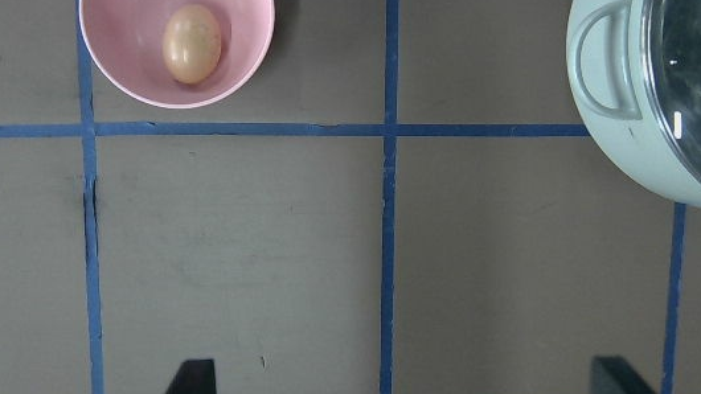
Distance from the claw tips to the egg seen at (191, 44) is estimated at 33.9 centimetres.
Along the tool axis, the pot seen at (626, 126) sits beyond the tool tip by 22.0 centimetres.
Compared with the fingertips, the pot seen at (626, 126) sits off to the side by 15.6 centimetres to the right.
